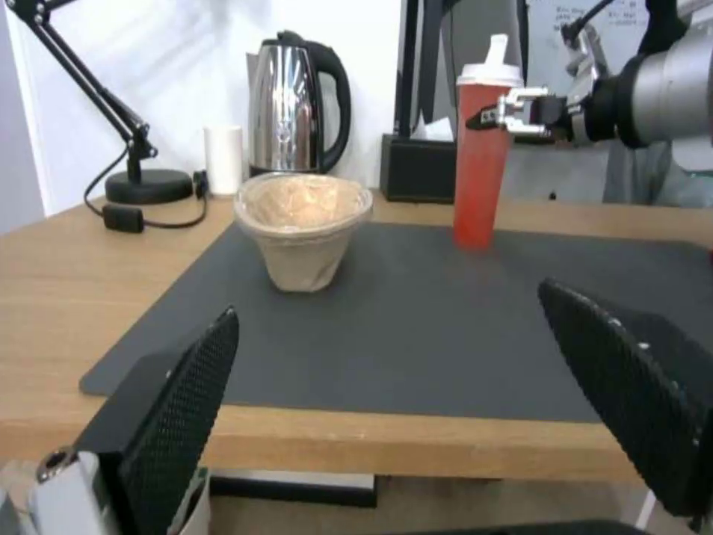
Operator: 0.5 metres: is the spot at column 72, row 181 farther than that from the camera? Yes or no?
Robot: yes
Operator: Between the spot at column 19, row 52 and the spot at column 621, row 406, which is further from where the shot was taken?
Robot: Ranking the spot at column 621, row 406 and the spot at column 19, row 52 by depth, the farther comes out as the spot at column 19, row 52.
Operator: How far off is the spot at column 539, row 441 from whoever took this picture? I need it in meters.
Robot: The distance between the lens and the spot at column 539, row 441 is 0.200 metres.
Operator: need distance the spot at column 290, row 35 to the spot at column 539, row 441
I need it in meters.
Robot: Between the spot at column 290, row 35 and the spot at column 539, row 441, the distance is 0.676 metres.
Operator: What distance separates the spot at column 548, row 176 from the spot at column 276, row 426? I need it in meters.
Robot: Measured in 3D, the distance from the spot at column 548, row 176 to the spot at column 276, row 426 is 3.072 metres.
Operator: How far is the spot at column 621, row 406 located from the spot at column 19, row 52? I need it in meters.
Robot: The Euclidean distance from the spot at column 621, row 406 to the spot at column 19, row 52 measures 1.136 metres.
